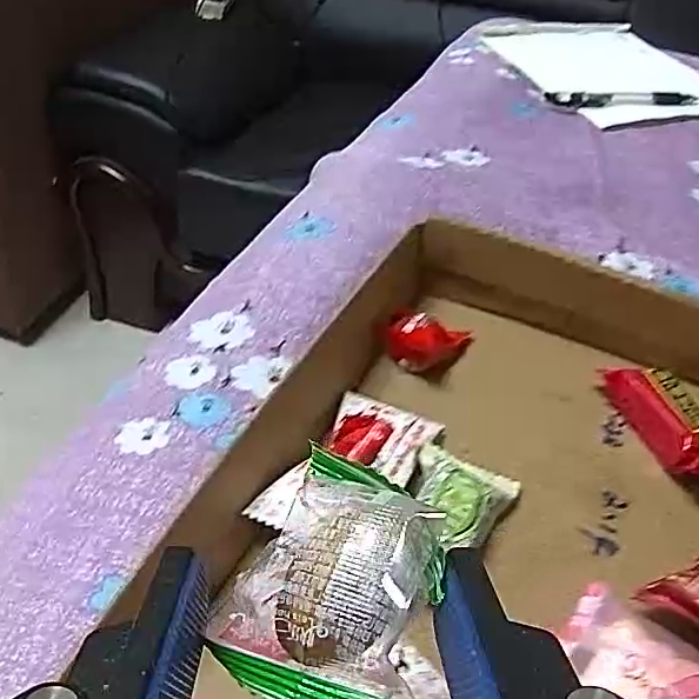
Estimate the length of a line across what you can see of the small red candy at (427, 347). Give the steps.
Real span ~ 3.2 cm
Opposite edges: (385, 329), (458, 360)
Apparent span = sqrt((458 - 385)**2 + (360 - 329)**2) = 79 px
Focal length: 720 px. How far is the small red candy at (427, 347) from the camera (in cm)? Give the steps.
Distance from the camera = focal length * real span / apparent span = 720 * 3.2 / 79 = 29.2 cm
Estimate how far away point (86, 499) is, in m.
0.230
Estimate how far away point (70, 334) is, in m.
1.464
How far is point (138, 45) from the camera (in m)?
1.220
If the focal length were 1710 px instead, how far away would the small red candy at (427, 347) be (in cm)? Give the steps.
Distance from the camera = focal length * real span / apparent span = 1710 * 3.2 / 79 = 69.3 cm
